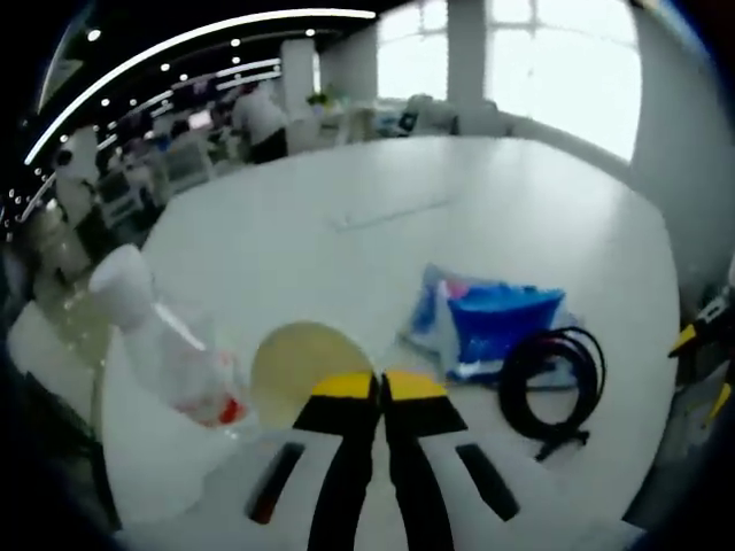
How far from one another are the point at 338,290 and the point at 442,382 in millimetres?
155

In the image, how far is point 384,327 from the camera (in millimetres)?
242

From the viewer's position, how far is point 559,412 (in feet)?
0.49

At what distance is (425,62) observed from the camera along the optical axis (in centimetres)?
248.6

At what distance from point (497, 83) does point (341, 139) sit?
1.85 meters

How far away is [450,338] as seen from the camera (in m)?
0.19

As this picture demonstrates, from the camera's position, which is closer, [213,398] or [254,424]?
[213,398]

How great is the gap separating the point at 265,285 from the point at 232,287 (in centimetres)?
5.1

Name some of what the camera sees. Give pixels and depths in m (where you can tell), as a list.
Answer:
- white desk [459, 230]: 0.383 m
- round pale-yellow disc [300, 365]: 0.114 m
- coiled black cable [554, 385]
- clear plastic bottle [185, 367]

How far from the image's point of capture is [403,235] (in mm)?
369

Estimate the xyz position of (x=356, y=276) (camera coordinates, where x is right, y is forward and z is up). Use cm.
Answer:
(-2.5, 30.2, -0.7)

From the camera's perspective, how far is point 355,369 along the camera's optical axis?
11.2 cm

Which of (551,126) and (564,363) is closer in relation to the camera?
(564,363)

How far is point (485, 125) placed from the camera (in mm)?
1279

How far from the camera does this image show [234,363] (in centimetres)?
11.8

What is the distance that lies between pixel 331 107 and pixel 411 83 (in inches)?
55.41

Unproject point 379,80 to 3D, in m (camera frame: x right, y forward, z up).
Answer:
(0.043, 3.381, 3.351)

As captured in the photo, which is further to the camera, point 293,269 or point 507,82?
point 507,82
